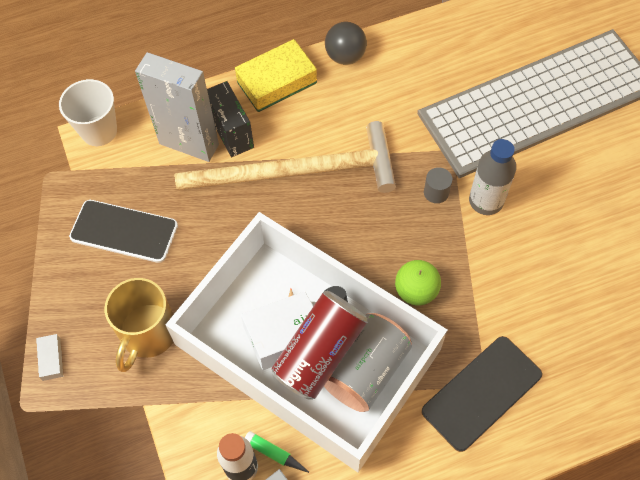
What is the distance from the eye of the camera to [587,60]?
135.4 cm

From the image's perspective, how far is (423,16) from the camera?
1421mm

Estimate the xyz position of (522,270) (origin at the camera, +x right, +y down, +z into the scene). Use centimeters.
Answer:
(28.5, 4.3, 121.2)

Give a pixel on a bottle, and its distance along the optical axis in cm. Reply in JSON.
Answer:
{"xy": [493, 178], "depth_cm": 116.5}

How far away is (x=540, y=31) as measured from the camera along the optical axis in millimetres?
1403

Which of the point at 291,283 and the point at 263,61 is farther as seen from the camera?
the point at 263,61

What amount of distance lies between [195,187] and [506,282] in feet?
1.54

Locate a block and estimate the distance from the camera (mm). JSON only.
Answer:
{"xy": [49, 357], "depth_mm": 1147}

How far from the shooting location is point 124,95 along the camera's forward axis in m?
2.29

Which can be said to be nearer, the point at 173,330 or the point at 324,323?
the point at 324,323

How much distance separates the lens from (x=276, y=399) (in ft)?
3.47

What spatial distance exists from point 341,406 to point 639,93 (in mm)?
674

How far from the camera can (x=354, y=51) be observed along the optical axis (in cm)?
133.1

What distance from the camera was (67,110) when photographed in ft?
4.19

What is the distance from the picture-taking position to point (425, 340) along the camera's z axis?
45.08 inches

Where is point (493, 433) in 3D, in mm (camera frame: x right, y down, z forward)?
(224, 250, 1110)

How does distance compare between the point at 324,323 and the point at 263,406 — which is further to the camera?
the point at 263,406

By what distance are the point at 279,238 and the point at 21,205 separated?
46.80 inches

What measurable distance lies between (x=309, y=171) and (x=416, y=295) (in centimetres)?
25.8
